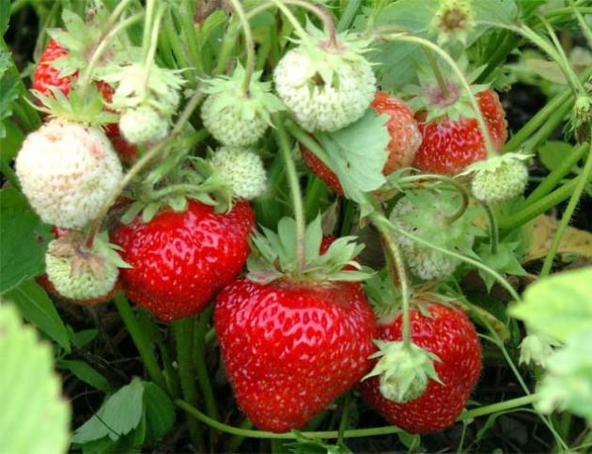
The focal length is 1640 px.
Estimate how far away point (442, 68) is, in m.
0.420
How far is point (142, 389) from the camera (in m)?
0.456
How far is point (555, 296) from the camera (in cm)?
25.7
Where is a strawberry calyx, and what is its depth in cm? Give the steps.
Position in the image: (316, 260)
Edges: (252, 251), (370, 270)
Size in the image = √((370 − 252)² + (270 − 251)²) = 120 px
Physical size ≈ 2.9 cm
Distance = focal length × physical size / size in the image = 1640 × 2.9 / 120 = 39.6 cm
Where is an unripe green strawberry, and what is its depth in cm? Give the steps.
Position in the image: (68, 172)
Edges: (56, 119), (79, 227)
Size in the image = √((79 − 56)² + (227 − 119)²) = 110 px
Physical size ≈ 2.5 cm
Distance = focal length × physical size / size in the image = 1640 × 2.5 / 110 = 37.3 cm
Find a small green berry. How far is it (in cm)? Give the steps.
Position in the image: (241, 171)
Edges: (217, 149), (263, 192)
Size in the image = √((263 − 217)² + (192 − 149)²) = 63 px
Physical size ≈ 1.5 cm
Distance = focal length × physical size / size in the image = 1640 × 1.5 / 63 = 39.0 cm
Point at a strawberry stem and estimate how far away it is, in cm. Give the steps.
Position in the image: (352, 430)
Edges: (180, 408), (536, 399)
Size in the image = √((536 − 180)² + (408 − 399)²) = 356 px
Physical size ≈ 9.8 cm
Distance = focal length × physical size / size in the image = 1640 × 9.8 / 356 = 45.1 cm
